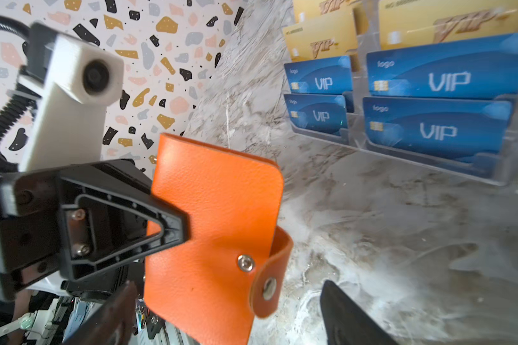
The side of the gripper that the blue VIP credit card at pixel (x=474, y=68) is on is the right.
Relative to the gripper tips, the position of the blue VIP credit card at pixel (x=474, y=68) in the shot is higher.
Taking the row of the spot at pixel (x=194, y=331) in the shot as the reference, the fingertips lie above it.
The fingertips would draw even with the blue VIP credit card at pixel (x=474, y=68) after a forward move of 8.1 cm.
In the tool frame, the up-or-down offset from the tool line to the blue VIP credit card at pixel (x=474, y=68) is 8.0 cm up.
